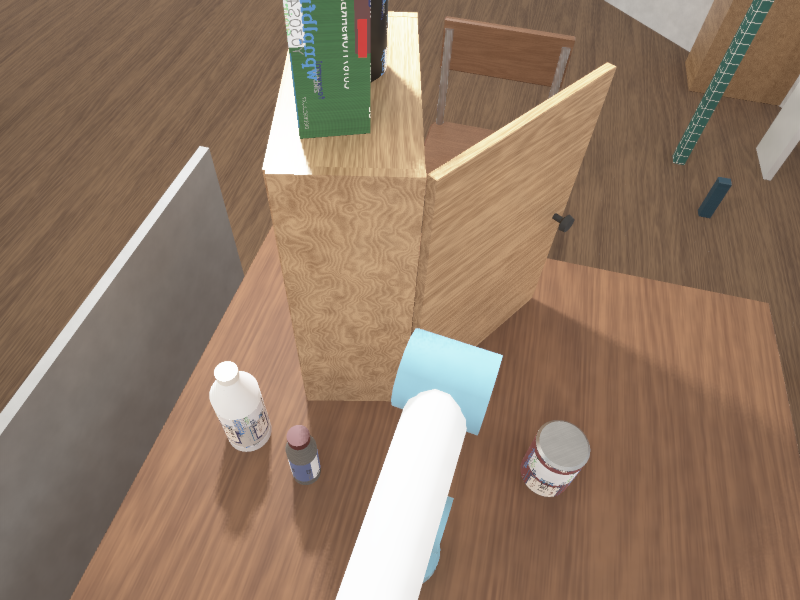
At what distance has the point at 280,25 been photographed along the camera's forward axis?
344.4 cm

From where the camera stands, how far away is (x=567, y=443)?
2.528 ft

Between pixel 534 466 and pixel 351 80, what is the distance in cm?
56.0

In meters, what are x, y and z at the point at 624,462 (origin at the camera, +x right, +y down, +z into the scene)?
(0.346, 0.250, 0.873)

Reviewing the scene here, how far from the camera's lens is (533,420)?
910 millimetres

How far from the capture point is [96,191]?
2.497 metres

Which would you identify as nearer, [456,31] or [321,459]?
[321,459]

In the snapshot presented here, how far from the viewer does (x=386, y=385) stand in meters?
0.879

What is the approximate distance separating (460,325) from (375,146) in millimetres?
362

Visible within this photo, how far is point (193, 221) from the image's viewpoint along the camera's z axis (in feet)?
3.715

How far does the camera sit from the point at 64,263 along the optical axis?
7.351ft

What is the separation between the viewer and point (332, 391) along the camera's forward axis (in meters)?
0.893

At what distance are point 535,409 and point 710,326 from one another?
1.281 feet

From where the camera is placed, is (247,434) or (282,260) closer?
(282,260)

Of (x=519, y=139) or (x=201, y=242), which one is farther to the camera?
(x=201, y=242)

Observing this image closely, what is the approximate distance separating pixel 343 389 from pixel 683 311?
0.652 m

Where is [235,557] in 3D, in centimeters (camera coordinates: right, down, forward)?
(-22.3, 34.9, 76.8)
